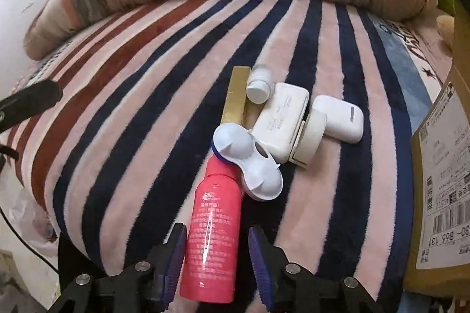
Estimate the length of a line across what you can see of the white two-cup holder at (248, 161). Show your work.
Real span: about 6.2 cm
Edges: (218, 126), (277, 196)
Span in the image = sqrt((277 - 218)^2 + (196 - 126)^2) = 92 px
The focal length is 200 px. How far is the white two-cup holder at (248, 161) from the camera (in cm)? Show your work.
Distance from the camera = focal length * real span / span in the image = 200 * 6.2 / 92 = 13.5 cm
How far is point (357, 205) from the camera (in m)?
0.126
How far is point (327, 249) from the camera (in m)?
0.118
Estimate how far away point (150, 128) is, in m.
0.191
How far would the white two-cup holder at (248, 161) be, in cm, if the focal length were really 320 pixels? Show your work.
Distance from the camera = focal length * real span / span in the image = 320 * 6.2 / 92 = 21.6 cm
